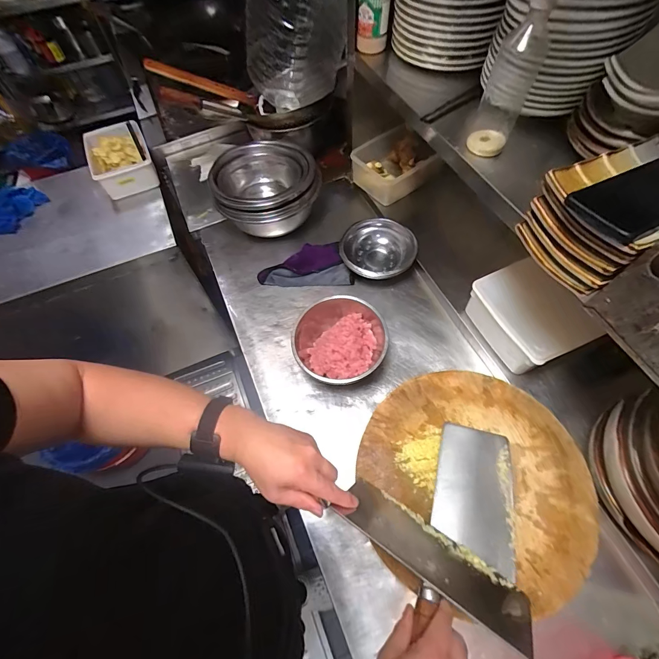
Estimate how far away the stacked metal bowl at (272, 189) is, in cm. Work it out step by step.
Opposite edges: (208, 184), (321, 184)
True size ≈ 29.4 cm
Size in pixels = 321 − 208 = 113 px
Focal length ≈ 340 px
Distance = focal length × true size / size in pixels = 340 × 29.4 / 113 = 88.5 cm
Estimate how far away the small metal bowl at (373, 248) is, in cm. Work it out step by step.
Opposite edges: (339, 248), (418, 248)
True size ≈ 18.9 cm
Size in pixels = 418 − 339 = 79 px
Distance = focal length × true size / size in pixels = 340 × 18.9 / 79 = 81.3 cm
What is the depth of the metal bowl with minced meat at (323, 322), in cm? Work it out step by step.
Opposite edges: (291, 340), (388, 340)
True size ≈ 20.2 cm
Size in pixels = 388 − 291 = 97 px
Distance = focal length × true size / size in pixels = 340 × 20.2 / 97 = 70.8 cm
